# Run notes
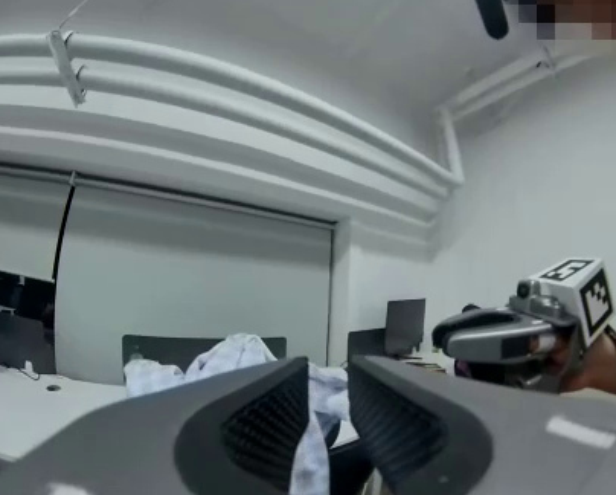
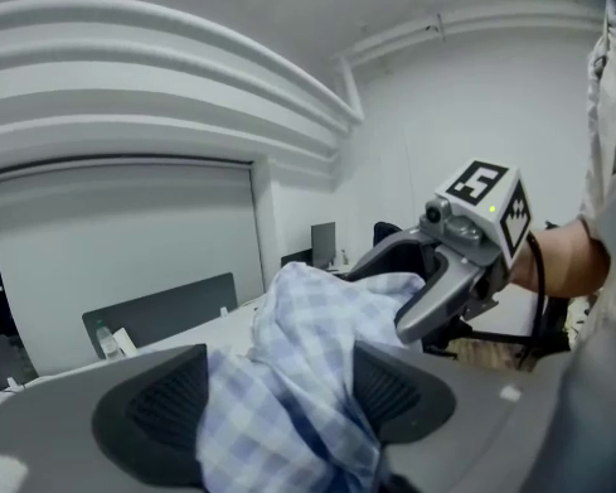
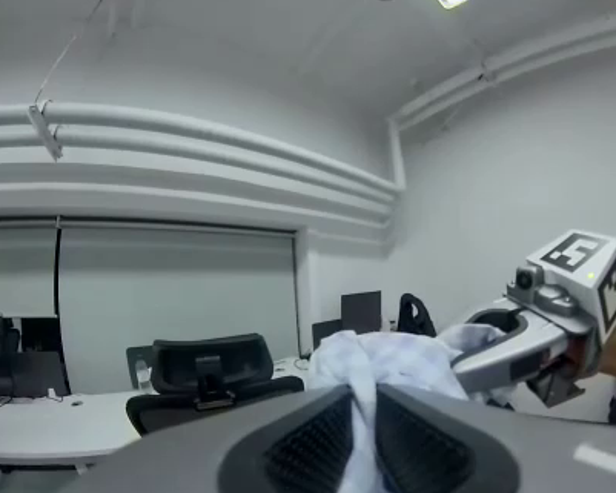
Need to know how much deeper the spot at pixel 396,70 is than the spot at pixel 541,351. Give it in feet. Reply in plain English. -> Roughly 5.3 feet.
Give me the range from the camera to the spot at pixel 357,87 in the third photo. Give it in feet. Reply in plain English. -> Looks like 6.6 feet.
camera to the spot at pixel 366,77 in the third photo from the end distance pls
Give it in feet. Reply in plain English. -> 5.8 feet from the camera.
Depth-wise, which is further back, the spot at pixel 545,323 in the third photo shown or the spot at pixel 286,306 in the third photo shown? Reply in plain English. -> The spot at pixel 286,306 in the third photo shown, I'd say.
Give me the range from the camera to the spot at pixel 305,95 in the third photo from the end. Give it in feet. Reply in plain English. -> Roughly 2.8 feet.
